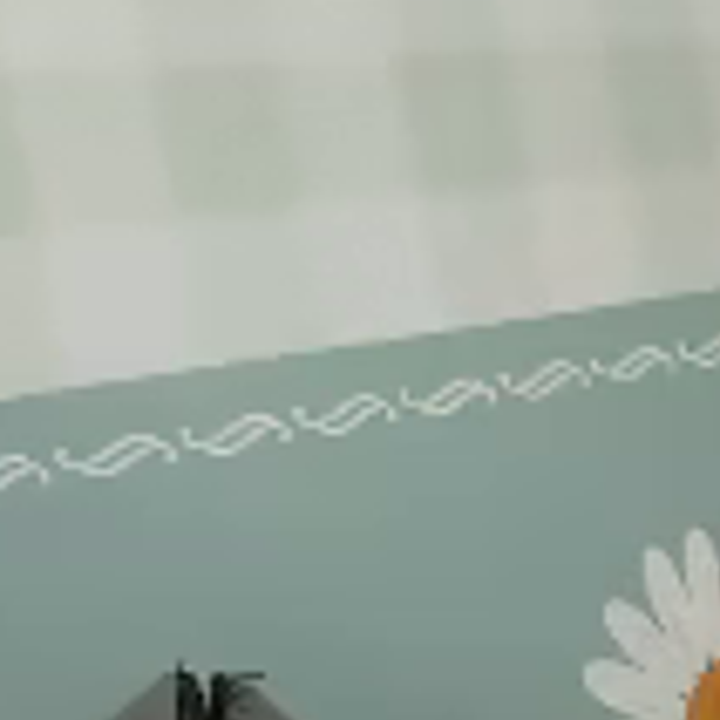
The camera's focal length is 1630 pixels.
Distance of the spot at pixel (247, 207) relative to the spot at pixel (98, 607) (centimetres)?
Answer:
11.1 centimetres
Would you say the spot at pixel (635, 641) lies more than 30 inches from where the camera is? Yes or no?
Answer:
no
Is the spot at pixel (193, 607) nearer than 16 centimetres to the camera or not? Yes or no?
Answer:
no
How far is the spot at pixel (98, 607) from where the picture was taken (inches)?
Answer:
15.4 inches
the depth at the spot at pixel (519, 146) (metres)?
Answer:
0.477 metres
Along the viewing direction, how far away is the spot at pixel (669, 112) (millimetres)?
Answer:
509 millimetres
